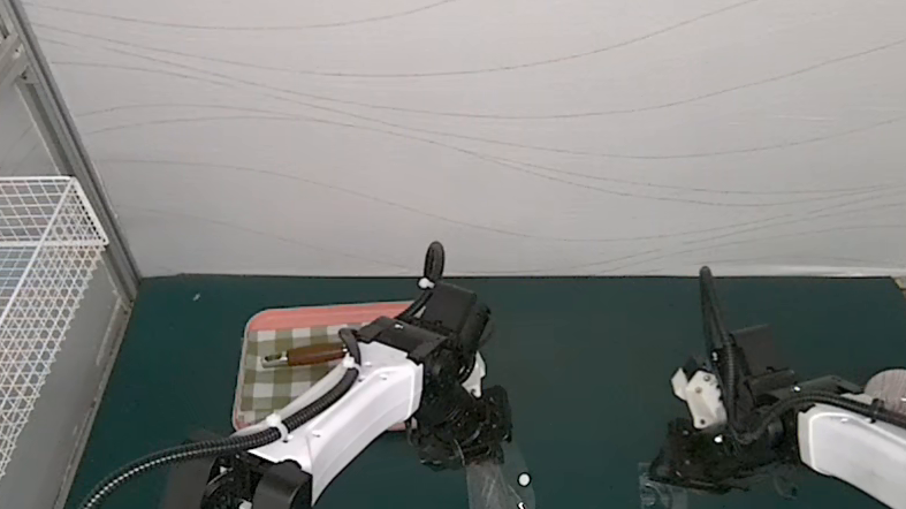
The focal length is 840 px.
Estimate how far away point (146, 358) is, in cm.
115.4
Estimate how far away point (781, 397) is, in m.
0.719
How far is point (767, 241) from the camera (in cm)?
123.1
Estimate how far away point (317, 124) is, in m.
1.056
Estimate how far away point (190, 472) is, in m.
0.537
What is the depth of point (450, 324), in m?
0.789
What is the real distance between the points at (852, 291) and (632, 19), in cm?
55.6
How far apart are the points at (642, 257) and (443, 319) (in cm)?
52.8
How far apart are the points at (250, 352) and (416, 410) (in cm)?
51.8
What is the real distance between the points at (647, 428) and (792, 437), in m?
0.192
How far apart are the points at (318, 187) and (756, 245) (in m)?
0.625
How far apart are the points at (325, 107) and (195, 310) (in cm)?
35.7
